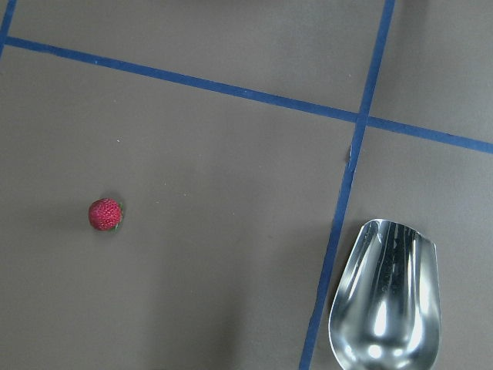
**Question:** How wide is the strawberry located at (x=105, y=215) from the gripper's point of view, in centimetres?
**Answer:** about 3.2 cm

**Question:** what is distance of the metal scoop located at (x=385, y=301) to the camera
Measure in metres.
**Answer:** about 0.330 m

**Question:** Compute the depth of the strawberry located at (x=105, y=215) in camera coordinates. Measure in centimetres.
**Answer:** about 34.6 cm

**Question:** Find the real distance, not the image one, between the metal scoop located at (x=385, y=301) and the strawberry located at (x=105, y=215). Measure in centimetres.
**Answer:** about 27.8 cm

